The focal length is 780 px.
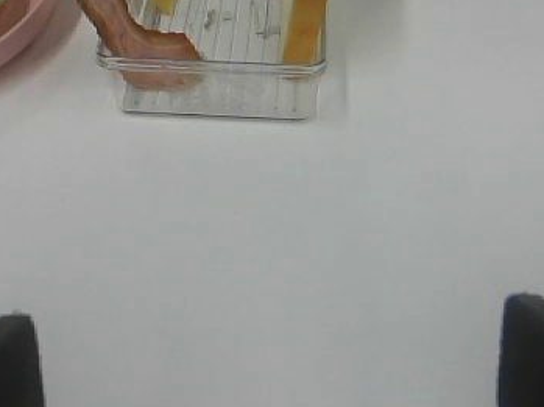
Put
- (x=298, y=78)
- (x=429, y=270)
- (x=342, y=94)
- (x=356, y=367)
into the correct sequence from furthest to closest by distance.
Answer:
(x=342, y=94) → (x=298, y=78) → (x=429, y=270) → (x=356, y=367)

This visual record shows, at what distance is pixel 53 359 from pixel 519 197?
0.859ft

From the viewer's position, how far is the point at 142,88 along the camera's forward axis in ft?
1.502

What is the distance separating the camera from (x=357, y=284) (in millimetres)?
404

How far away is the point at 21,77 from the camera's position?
494 millimetres

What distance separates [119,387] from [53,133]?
0.558 ft

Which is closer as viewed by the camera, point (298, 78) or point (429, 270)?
point (429, 270)

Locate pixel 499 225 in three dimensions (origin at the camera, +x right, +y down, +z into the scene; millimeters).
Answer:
(123, 12, 427)

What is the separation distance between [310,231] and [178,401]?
11.5 cm

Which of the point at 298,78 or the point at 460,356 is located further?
the point at 298,78

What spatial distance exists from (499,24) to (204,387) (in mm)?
318

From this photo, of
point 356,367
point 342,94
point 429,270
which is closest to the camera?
point 356,367

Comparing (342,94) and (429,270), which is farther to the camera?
(342,94)

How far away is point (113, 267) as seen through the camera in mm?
410

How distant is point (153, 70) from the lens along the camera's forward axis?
0.444 meters

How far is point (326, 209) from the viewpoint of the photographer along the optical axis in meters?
0.433

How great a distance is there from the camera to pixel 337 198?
437mm

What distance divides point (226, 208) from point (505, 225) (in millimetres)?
152

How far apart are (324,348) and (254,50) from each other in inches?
8.51

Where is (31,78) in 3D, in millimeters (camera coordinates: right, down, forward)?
(-154, -80, 493)

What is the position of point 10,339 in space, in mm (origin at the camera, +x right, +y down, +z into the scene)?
(-35, 18, 106)

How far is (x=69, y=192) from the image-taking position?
0.438m

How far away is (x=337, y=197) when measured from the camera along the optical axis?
43.8cm
